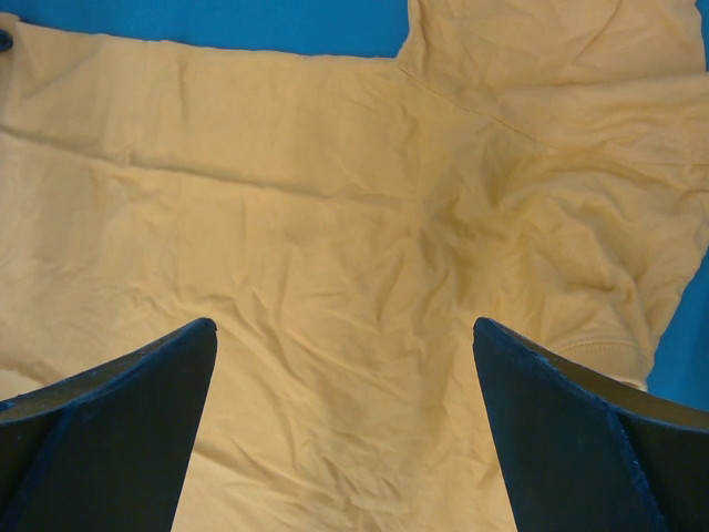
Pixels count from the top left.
- is it lined up with the cloth located at 340,207 within 3 centimeters or not
Format: JSON
- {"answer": false}
- 20 centimeters forward along the gripper axis — would that still leave it short of the cloth located at 340,207? Format: JSON
- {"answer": false}
